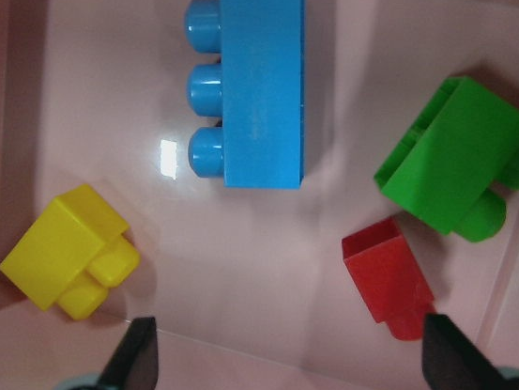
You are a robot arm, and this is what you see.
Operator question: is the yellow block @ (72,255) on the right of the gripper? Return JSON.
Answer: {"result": false}
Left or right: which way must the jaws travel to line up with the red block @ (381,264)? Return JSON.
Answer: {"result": "right"}
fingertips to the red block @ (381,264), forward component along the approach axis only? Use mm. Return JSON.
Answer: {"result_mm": 55}
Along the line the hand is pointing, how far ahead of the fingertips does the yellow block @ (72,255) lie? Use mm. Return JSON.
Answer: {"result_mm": 83}
